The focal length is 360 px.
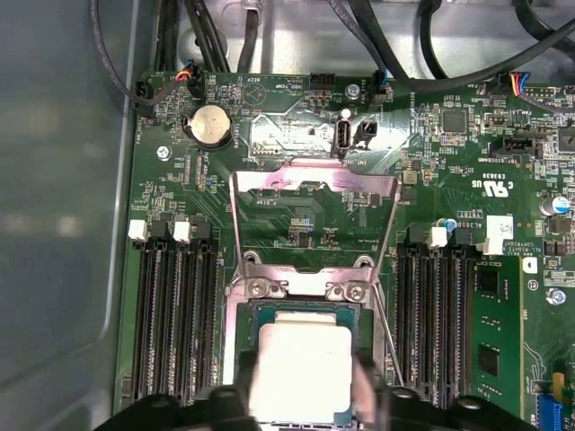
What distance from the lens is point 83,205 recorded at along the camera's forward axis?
0.14 metres

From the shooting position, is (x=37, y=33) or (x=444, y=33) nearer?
(x=37, y=33)

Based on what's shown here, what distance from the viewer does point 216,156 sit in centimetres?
18.0

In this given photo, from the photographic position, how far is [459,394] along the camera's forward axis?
16.4 centimetres

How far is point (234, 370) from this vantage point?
16.8 centimetres

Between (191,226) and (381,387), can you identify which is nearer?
(381,387)

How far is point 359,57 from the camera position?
19.8 centimetres

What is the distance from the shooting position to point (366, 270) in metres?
0.17

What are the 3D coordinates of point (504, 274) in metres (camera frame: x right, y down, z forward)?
(0.091, 0.023, 0.147)

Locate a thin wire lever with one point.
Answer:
(388,337)

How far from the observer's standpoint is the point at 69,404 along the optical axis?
0.461 ft

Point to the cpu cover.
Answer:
(292, 176)

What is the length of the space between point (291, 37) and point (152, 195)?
0.384 feet

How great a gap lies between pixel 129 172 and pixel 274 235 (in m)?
0.08

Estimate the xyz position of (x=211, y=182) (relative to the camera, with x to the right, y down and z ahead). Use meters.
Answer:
(-0.037, -0.018, 0.179)

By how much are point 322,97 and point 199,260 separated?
0.10m

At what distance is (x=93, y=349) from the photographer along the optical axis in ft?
0.51

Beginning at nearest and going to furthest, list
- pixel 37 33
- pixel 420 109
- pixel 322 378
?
pixel 37 33, pixel 322 378, pixel 420 109

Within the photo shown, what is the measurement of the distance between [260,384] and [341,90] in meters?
0.15
